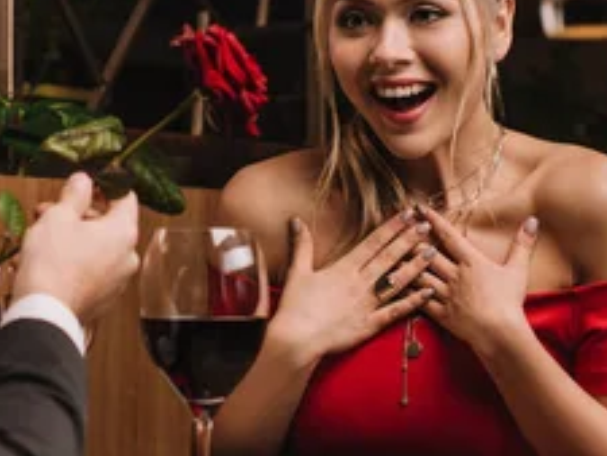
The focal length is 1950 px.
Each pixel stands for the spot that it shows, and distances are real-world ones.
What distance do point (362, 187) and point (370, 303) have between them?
22cm

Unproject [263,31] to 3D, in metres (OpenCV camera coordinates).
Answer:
(-0.08, -0.39, 3.82)

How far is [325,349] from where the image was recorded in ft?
7.02

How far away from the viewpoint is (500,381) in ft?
6.79

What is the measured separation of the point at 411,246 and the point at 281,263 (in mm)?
248

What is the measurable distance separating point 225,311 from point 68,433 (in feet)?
1.08

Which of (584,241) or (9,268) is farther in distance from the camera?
(584,241)

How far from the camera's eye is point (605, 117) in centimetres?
471

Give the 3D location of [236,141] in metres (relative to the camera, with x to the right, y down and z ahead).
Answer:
(-0.12, -0.15, 3.45)

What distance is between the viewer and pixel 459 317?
2087 mm

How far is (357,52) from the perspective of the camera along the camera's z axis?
2.25 meters

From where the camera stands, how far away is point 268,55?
151 inches

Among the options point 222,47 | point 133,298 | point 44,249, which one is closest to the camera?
point 44,249

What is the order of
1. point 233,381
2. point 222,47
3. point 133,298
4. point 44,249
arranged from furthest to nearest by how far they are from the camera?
point 133,298
point 222,47
point 233,381
point 44,249

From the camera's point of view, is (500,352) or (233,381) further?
(500,352)

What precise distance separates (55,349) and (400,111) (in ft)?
3.73

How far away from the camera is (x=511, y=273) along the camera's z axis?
2110mm

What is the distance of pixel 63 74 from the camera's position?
3203 millimetres

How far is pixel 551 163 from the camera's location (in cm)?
230

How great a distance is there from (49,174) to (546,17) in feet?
11.7

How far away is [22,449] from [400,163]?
1345 mm

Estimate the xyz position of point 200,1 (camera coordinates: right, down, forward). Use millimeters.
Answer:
(-183, -405, 3476)

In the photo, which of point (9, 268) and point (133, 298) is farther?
point (133, 298)
